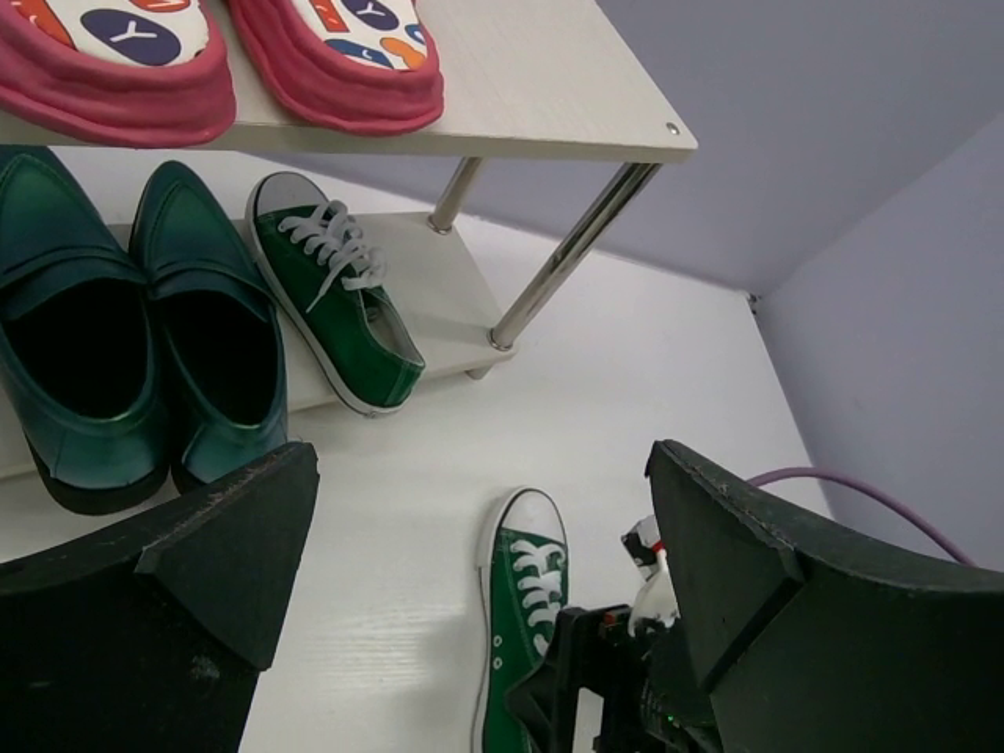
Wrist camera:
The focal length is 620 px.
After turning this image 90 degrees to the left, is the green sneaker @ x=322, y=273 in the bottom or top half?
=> bottom
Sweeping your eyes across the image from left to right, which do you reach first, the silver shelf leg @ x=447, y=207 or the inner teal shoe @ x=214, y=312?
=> the inner teal shoe
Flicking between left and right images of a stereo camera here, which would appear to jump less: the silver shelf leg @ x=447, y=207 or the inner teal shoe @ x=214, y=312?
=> the silver shelf leg
